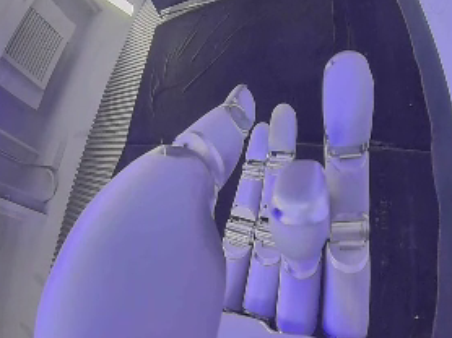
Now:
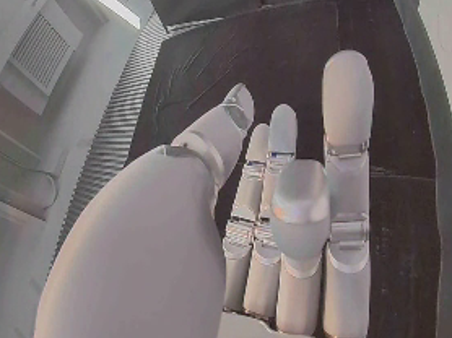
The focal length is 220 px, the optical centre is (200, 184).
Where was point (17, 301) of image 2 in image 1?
[21, 296]
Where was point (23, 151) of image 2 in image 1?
[21, 147]
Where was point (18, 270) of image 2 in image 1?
[22, 265]
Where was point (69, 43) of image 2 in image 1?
[62, 35]
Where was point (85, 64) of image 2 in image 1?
[79, 54]
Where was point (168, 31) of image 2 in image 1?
[161, 16]
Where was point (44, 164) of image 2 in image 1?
[43, 158]
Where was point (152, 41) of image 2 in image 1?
[145, 27]
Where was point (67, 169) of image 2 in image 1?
[65, 161]
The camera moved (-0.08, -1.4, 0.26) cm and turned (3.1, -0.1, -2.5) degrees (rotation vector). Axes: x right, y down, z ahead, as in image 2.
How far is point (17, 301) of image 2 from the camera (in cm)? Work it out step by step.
Match in image 1: (21, 296)
Lens distortion: too large to triangulate
Depth by eye ~ 118.5 cm
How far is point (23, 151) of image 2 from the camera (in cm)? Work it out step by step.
Match in image 1: (21, 147)
Lens distortion: too large to triangulate
Depth by eye ~ 141.4 cm
